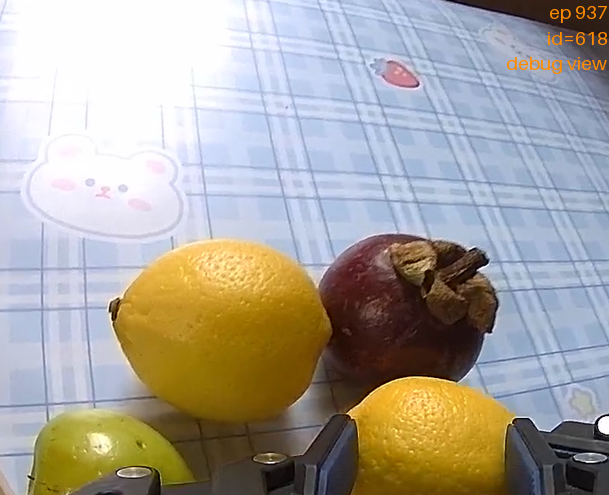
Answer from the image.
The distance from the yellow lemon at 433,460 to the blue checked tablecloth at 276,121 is 7.5 inches.
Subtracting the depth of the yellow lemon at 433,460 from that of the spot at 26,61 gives 4.7 inches.
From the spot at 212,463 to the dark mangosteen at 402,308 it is 3.1 inches.
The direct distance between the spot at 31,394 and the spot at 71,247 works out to 2.2 inches.
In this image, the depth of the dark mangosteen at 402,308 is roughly 7.5 inches.
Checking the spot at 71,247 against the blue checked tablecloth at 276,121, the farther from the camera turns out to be the blue checked tablecloth at 276,121.
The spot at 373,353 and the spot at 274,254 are 1.8 inches apart.
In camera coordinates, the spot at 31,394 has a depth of 7.2 inches.
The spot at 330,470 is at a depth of 4.4 inches.
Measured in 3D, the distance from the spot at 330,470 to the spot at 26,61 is 9.4 inches.
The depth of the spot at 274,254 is 7.3 inches.
